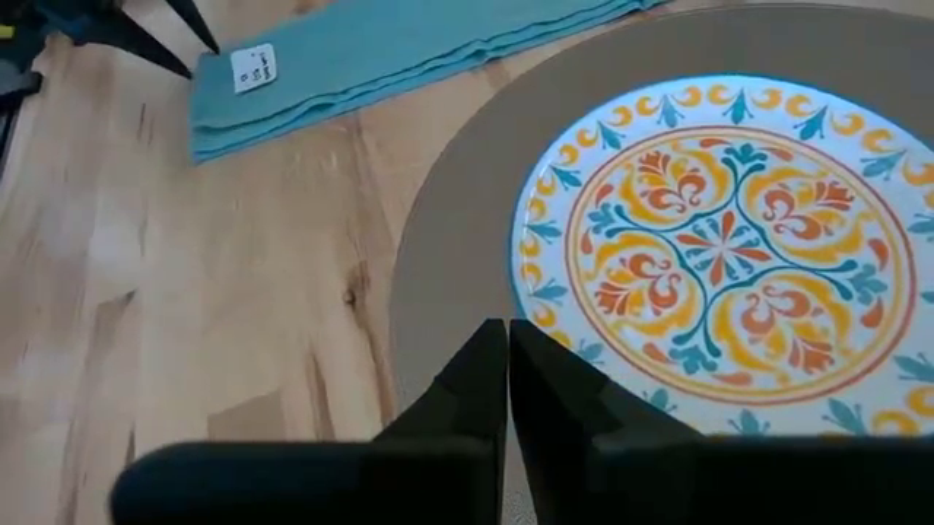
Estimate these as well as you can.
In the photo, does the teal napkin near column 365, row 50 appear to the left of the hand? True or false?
True.
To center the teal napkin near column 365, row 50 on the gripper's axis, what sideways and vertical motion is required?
Left: 0.090 m, then up: 0.082 m.
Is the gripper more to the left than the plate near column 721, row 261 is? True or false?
True.
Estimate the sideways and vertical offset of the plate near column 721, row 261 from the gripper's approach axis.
Right: 0.111 m, then down: 0.023 m.
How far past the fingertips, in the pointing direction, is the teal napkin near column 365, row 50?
Around 0.305 m.
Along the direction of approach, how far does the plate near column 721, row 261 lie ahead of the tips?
Around 0.115 m.
